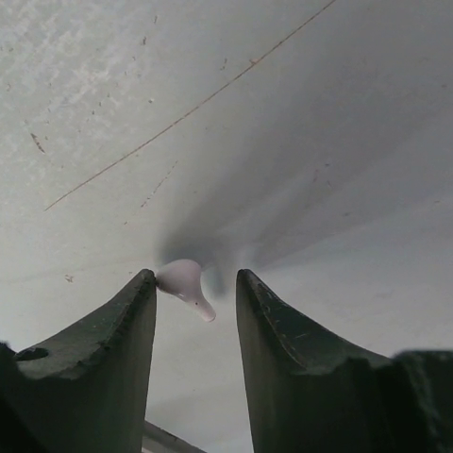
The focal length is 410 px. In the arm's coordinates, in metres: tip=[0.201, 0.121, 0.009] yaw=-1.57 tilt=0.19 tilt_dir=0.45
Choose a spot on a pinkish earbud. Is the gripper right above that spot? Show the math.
Pinkish earbud: at (179, 273)
Spot straight below the gripper: (194, 272)
Offset right in the image ≈ -0.005 m
Offset up in the image ≈ 0.000 m
Image right, in the arm's axes = (cos(yaw), sin(yaw)) = (cos(-1.57), sin(-1.57)) = (0.001, -1.000)
Image up, in the arm's axes = (-sin(yaw), cos(yaw)) = (1.000, 0.001)
Move = offset right × image right + offset up × image up = -0.005 × (0.001, -1.000) + 0.000 × (1.000, 0.001) = (0.000, 0.005) m
New position = tip + move = (0.201, 0.121) + (0.000, 0.005) = (0.201, 0.126) m
Distance to move = √(0.000² + 0.005²) = 0.005 m
Lined up (within 0.02 m)? 0.005 < 0.02, so yes
